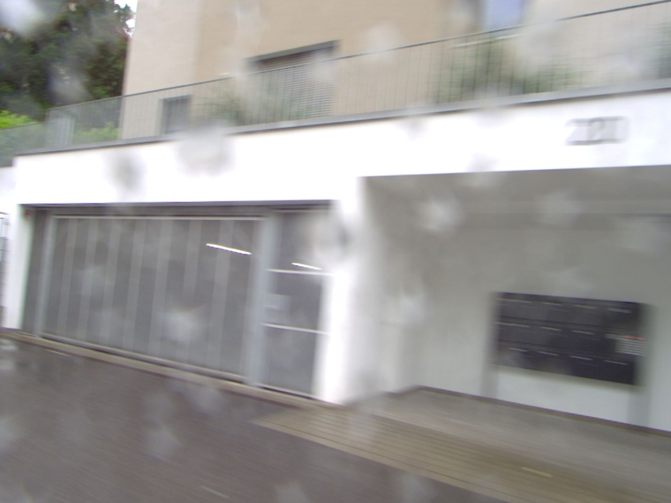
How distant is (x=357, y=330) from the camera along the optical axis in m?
6.30

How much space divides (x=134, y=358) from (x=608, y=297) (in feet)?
22.2

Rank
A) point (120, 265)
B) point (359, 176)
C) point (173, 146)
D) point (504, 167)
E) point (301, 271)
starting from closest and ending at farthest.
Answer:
point (504, 167), point (359, 176), point (301, 271), point (173, 146), point (120, 265)

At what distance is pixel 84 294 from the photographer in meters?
8.64

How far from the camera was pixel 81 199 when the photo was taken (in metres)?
8.50

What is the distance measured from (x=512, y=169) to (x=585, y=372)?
3.21 metres

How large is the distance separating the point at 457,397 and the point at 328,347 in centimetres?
287

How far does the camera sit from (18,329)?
938cm

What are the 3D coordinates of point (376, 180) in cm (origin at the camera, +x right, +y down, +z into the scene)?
(45, -79, 627)

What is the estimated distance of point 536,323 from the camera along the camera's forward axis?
7.50 meters

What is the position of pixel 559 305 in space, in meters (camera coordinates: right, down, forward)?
(2.94, 0.70, 7.37)

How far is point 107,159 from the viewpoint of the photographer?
325 inches

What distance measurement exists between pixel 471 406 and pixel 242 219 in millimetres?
4362

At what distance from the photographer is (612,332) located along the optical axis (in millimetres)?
7114

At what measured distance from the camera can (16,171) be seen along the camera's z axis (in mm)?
9450

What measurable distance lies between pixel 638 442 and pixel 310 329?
3.93 metres

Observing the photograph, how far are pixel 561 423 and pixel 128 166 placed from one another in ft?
23.1

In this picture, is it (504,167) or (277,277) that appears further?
(277,277)

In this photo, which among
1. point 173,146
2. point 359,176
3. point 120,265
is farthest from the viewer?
point 120,265

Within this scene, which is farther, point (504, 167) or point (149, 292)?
point (149, 292)

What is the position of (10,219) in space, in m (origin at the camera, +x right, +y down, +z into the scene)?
(-6.12, -0.60, 9.39)

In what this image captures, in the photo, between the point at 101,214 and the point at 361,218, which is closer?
the point at 361,218

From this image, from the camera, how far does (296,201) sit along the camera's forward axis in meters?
6.59
